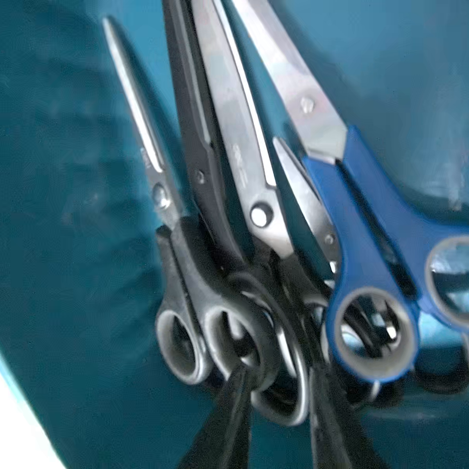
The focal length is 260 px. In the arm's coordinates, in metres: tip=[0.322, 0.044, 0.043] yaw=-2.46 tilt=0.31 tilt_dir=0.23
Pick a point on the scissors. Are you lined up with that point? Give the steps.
Scissors: at (262, 215)
Where the gripper would land: (267, 380)
Offset right in the image ≈ -0.008 m
Offset up in the image ≈ 0.052 m
Image right, in the arm's axes = (cos(yaw), sin(yaw)) = (cos(-2.46), sin(-2.46)) = (-0.777, -0.630)
Image up, in the arm's axes = (-sin(yaw), cos(yaw)) = (0.630, -0.777)
Move = offset right · image right + offset up · image up = -0.008 · (-0.777, -0.630) + 0.052 · (0.630, -0.777) = (0.039, -0.035) m
New position = tip + move = (0.322, 0.044) + (0.039, -0.035) = (0.361, 0.009) m
Distance to move = √(0.039² + (-0.035)²) = 0.052 m
Lined up (within 0.02 m)? 0.052 ≥ 0.02, so no
